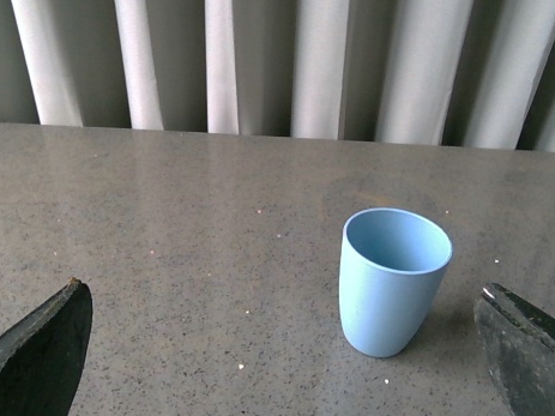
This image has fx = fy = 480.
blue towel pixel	blue towel not found
camera depth of the blue cup	333 mm
viewer distance to the spot at pixel 60,300	87 mm
